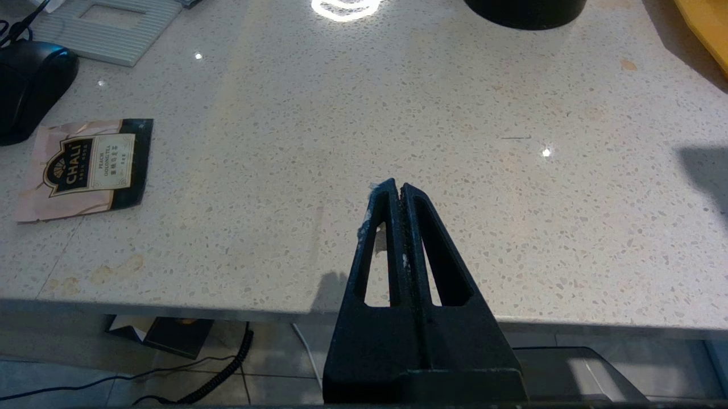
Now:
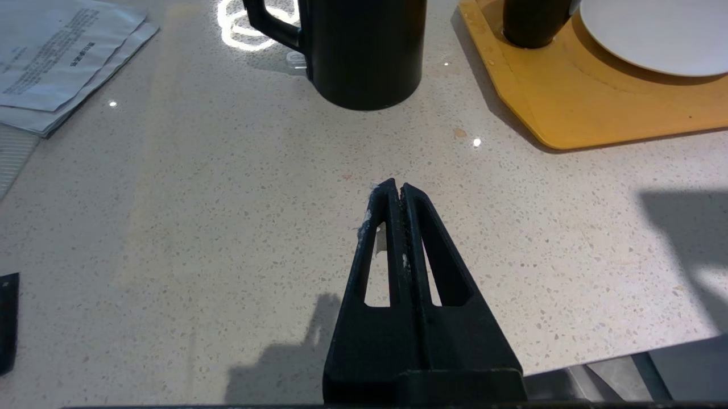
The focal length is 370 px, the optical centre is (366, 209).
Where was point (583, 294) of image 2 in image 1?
out of view
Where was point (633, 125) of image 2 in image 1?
out of view
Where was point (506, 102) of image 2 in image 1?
[698, 34]
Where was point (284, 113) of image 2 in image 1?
[429, 19]
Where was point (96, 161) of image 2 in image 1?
[233, 34]
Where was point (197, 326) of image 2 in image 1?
[325, 201]
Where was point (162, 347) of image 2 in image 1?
[286, 215]
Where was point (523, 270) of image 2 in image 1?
[706, 215]
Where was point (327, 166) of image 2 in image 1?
[474, 75]
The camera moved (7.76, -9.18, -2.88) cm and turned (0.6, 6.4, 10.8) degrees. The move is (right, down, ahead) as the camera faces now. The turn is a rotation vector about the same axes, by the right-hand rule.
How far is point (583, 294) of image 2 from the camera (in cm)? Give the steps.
Same point in image 1: out of view, so can't triangulate
Depth by eye ≈ 31.9 cm
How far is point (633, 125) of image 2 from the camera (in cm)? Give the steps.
Same point in image 1: out of view, so can't triangulate
Depth by eye ≈ 41.0 cm
